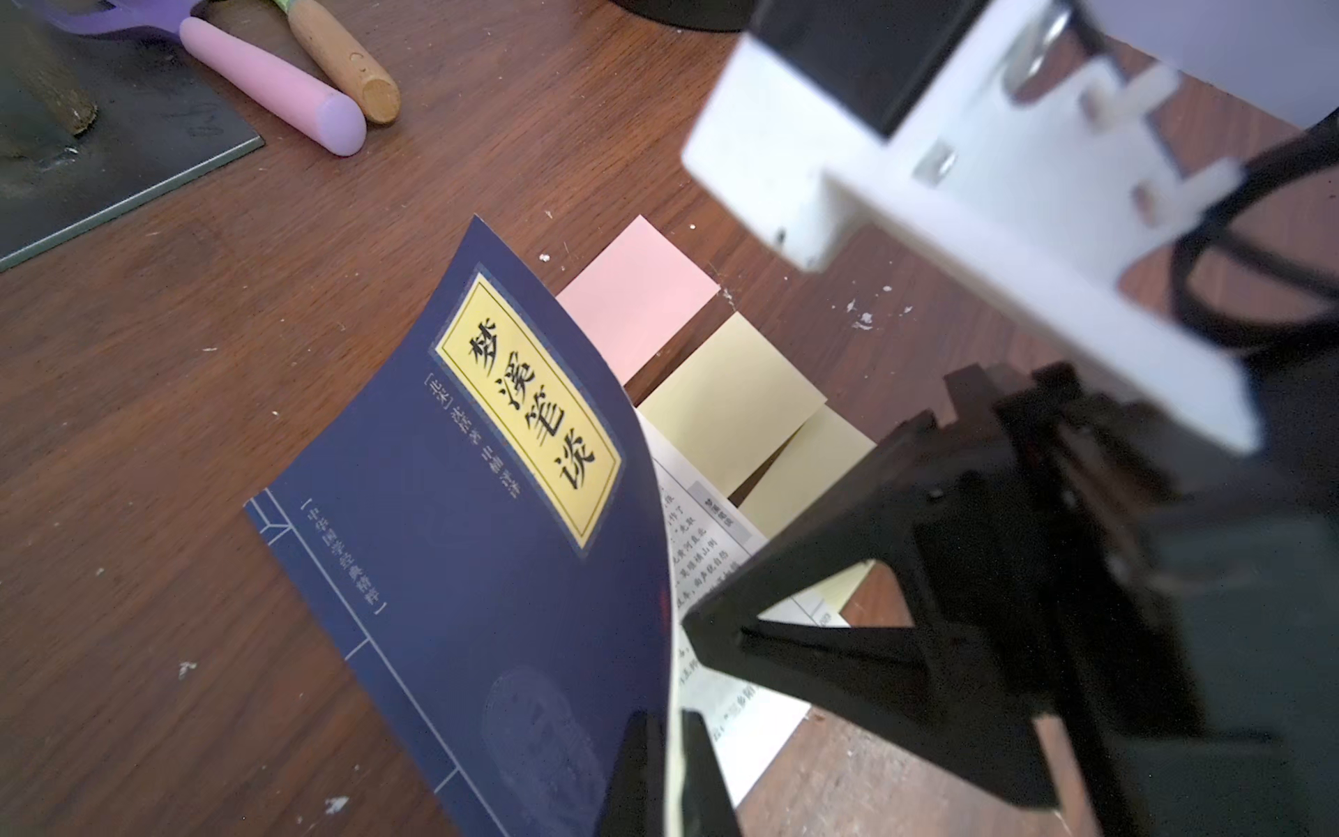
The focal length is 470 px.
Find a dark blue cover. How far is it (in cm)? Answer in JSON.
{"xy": [467, 629], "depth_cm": 15.8}
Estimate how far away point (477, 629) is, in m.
0.16
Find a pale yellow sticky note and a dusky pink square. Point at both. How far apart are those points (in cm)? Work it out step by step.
Pale yellow sticky note: at (736, 399), depth ≈ 20.9 cm
Dusky pink square: at (639, 291), depth ≈ 22.5 cm
Offset in the image plane ≈ 6.7 cm
Depth offset = 22.5 − 20.9 = 1.6 cm
Distance = √(offset in the image plane² + depth offset²) = √(6.7² + 1.6²) = 6.9 cm
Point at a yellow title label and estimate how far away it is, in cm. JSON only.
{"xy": [504, 367], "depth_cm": 16.6}
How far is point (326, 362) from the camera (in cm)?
19.6
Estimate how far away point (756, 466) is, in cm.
19.8
